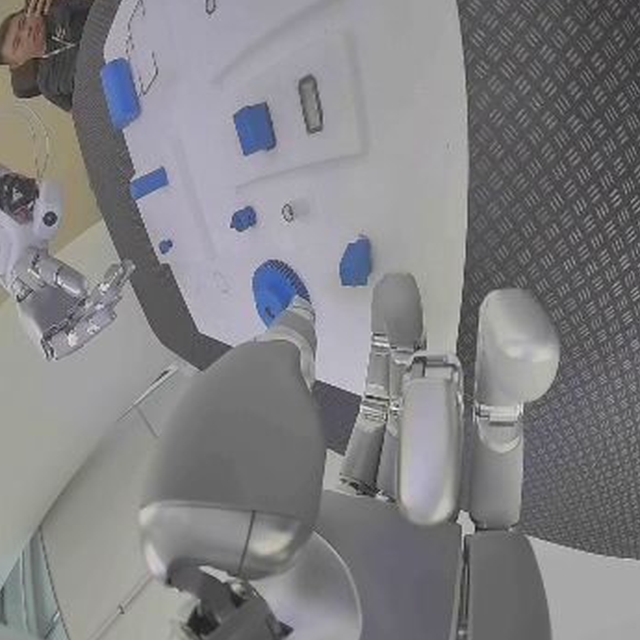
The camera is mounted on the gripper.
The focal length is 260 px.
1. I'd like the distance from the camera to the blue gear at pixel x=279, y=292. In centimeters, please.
Estimated at 20.2 centimeters.
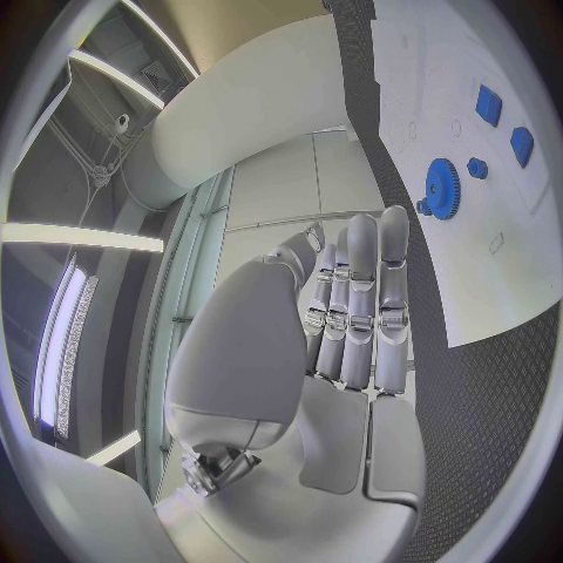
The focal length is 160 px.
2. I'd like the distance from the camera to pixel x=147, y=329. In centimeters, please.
Estimated at 137.4 centimeters.
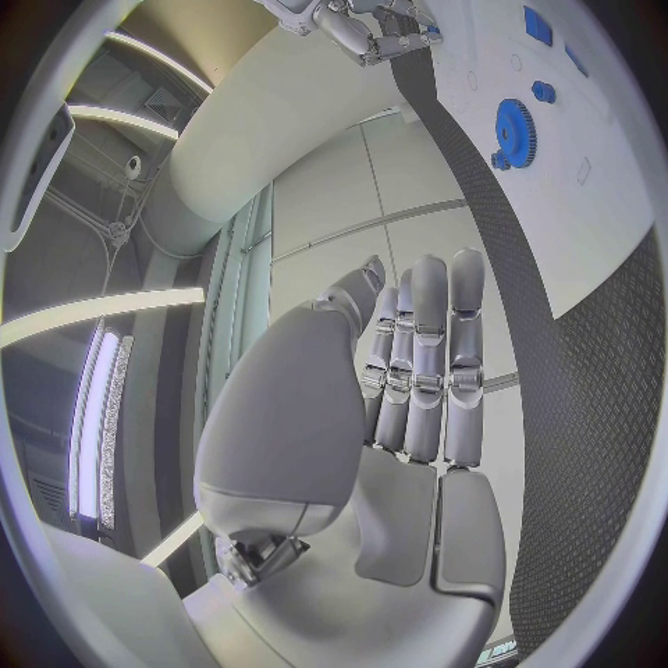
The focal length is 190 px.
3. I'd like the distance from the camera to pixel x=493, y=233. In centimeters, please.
Estimated at 24.2 centimeters.
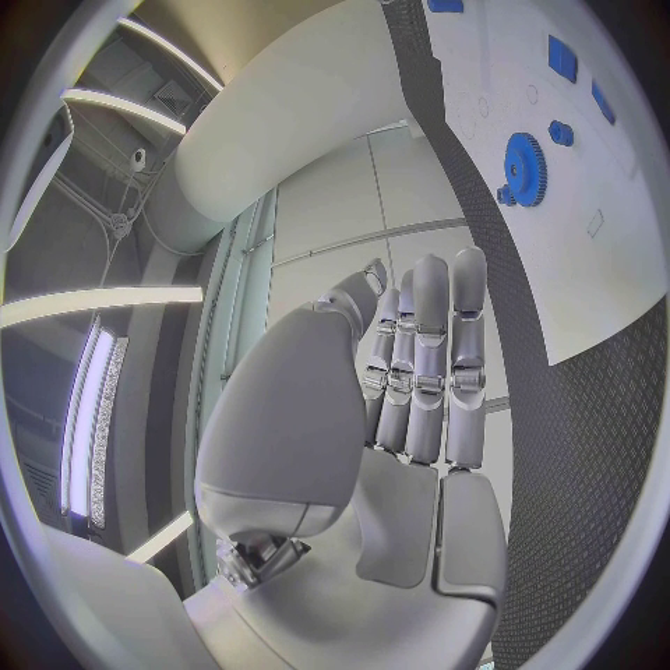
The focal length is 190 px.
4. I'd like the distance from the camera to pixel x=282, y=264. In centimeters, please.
Estimated at 149.3 centimeters.
